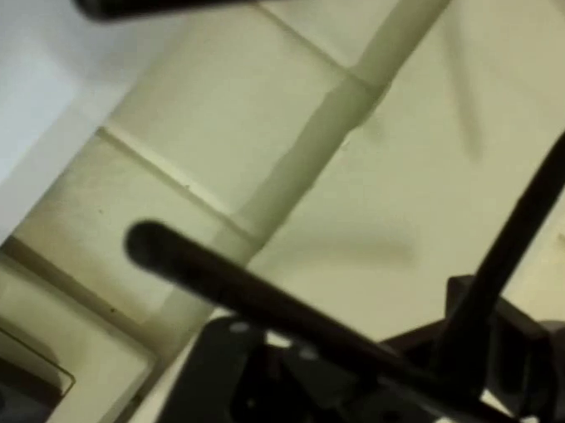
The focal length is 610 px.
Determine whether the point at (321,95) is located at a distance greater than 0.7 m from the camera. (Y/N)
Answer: N.
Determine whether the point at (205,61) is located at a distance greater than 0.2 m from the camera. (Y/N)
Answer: Y.
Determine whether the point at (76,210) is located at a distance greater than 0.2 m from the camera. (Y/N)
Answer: Y.
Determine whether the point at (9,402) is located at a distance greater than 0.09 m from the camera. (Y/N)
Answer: Y.
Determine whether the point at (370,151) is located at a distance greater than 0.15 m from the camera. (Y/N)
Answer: Y.
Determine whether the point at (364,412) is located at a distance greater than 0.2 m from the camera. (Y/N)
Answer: N.
